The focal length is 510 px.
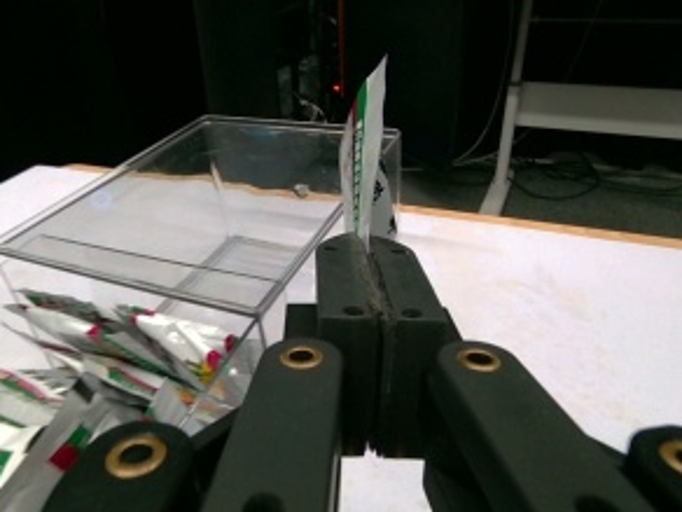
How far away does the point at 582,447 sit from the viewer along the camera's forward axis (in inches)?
2.23

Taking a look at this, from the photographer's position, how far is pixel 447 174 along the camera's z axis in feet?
6.55

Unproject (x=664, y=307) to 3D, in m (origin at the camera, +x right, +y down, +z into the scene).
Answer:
(0.214, 0.034, 0.343)

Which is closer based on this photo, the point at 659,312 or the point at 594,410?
the point at 594,410

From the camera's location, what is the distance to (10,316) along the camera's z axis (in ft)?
0.79

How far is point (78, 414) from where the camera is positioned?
0.570 feet

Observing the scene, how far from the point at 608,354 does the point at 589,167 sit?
193.2 centimetres

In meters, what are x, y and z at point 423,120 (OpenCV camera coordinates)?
(0.272, -0.448, 1.695)

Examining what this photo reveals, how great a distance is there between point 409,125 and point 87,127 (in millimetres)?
1012

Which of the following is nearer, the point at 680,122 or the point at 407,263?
the point at 407,263

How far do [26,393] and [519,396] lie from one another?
20.6cm

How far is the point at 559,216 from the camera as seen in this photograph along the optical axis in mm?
1732

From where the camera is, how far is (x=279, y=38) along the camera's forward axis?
1573mm

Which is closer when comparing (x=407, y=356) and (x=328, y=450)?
(x=328, y=450)

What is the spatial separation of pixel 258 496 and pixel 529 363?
28.8 centimetres

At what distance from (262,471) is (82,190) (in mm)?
275

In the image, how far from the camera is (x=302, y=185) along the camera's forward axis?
0.38 m

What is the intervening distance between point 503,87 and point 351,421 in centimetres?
200.6

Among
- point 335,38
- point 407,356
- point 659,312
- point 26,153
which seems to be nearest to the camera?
point 407,356

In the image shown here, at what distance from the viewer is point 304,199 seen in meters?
0.38

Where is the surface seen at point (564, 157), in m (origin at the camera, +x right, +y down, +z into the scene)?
(0.896, -0.396, 2.084)

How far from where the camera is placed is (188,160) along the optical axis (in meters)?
0.36

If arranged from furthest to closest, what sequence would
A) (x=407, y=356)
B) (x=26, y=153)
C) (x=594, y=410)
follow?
(x=26, y=153) → (x=594, y=410) → (x=407, y=356)
